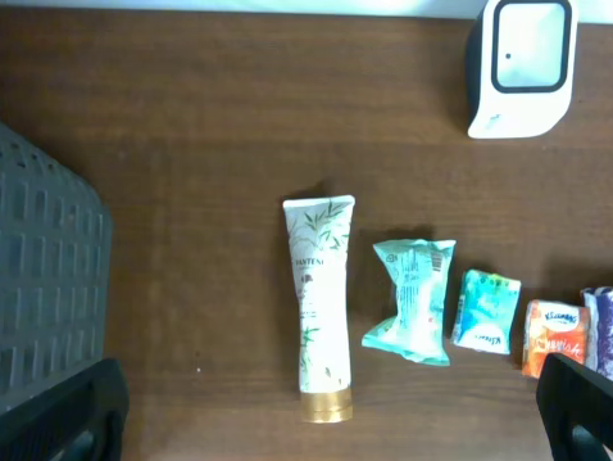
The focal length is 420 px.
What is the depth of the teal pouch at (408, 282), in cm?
39.8
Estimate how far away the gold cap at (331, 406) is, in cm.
38.6
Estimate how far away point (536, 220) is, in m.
0.448
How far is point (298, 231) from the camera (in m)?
0.416
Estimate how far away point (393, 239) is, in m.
0.442
